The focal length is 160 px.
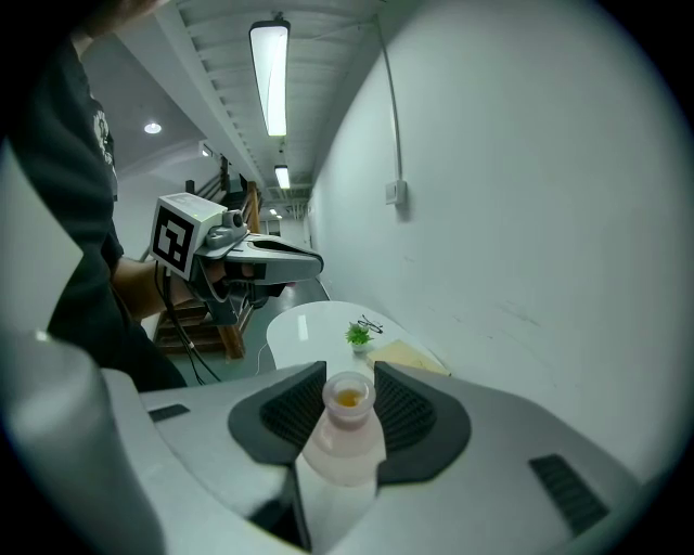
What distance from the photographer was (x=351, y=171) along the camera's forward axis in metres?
1.175

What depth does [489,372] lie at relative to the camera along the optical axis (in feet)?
1.117

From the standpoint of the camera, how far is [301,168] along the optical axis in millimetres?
3360

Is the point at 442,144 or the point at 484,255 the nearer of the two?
the point at 484,255

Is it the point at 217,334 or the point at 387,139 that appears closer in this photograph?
the point at 387,139

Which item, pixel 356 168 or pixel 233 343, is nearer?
pixel 356 168

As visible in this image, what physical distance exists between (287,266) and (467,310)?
1.658ft

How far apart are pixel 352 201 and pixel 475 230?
1050mm

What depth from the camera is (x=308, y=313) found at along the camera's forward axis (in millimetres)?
982

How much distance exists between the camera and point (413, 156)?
0.534m

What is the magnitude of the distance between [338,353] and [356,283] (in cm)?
83.8

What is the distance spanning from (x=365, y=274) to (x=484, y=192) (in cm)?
89.7

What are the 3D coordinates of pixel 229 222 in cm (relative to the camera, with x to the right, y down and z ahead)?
(-14.7, -7.0, 17.2)

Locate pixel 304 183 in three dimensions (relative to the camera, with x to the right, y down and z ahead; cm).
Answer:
(-117.9, -257.2, 397.9)

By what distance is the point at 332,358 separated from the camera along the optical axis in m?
0.607

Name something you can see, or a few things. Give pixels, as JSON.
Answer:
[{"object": "small container", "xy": [347, 439]}]

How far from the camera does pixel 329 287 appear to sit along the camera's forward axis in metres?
2.984

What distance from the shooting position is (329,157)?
1862mm
